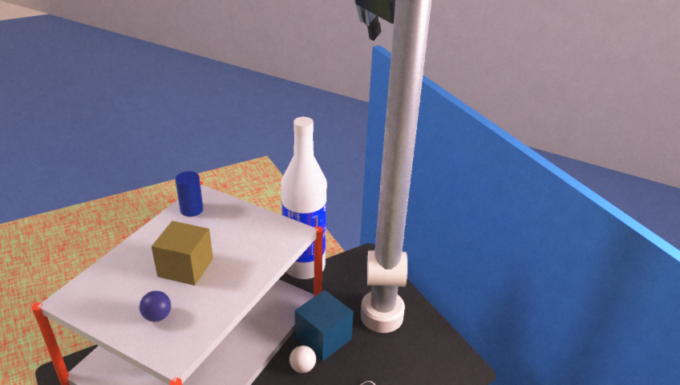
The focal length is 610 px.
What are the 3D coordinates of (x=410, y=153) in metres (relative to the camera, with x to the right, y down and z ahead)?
(0.094, -0.052, 0.816)

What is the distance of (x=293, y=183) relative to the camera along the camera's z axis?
0.983 meters

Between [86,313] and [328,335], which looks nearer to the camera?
[86,313]

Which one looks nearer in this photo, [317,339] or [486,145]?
[317,339]

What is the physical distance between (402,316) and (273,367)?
0.729ft

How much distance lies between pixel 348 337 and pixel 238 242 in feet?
0.767

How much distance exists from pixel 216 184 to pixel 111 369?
0.505 metres

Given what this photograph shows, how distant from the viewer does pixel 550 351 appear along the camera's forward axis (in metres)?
1.136

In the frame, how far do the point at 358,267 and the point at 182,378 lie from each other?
0.459 m

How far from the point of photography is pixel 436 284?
1442 mm

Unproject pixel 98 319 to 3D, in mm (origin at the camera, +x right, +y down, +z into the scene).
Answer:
(-314, 165, 793)

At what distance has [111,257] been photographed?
88.8 centimetres

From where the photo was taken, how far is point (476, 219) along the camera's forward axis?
1.232 metres

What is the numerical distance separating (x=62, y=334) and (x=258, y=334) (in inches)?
12.39

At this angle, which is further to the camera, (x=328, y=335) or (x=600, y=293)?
(x=600, y=293)

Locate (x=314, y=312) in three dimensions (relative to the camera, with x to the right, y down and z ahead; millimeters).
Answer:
(-39, 186, 944)

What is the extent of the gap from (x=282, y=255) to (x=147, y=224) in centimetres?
22.5

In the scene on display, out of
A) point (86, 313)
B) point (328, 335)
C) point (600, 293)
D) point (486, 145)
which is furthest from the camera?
point (486, 145)

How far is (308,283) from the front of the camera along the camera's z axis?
1.085 metres

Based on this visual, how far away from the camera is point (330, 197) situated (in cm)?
284.6

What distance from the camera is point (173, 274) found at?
33.31 inches

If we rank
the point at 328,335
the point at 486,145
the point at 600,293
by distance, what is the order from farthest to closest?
the point at 486,145 > the point at 600,293 > the point at 328,335

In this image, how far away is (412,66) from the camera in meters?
0.737
